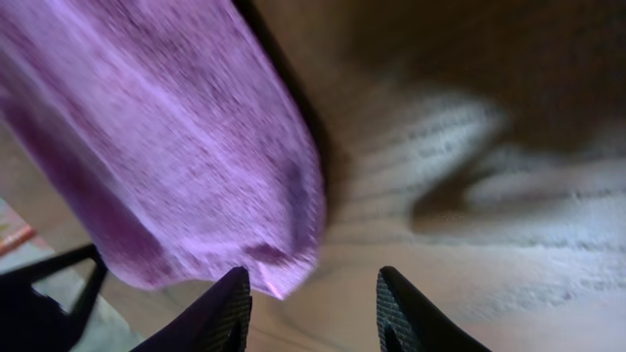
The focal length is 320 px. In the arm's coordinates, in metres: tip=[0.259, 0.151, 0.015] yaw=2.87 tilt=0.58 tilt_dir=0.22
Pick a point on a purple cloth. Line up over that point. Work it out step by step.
Purple cloth: pixel (153, 118)
Going straight down, the gripper lands at: (351, 224)
Gap right in the picture ≈ -0.094 m
Gap up in the picture ≈ 0.018 m
Picture right, in the arm's axes = (cos(yaw), sin(yaw)) = (cos(2.87), sin(2.87)) = (-0.963, 0.268)
Picture up, in the arm's axes = (-sin(yaw), cos(yaw)) = (-0.268, -0.963)
Move = gap right * picture right + gap up * picture up = -0.094 * (-0.963, 0.268) + 0.018 * (-0.268, -0.963) = (0.086, -0.043) m
New position = tip + move = (0.259, 0.151) + (0.086, -0.043) = (0.345, 0.108) m
Distance to move = sqrt(0.086^2 + (-0.043)^2) = 0.096 m
Lined up before the move (within 0.02 m)? 0.096 >= 0.02, so no
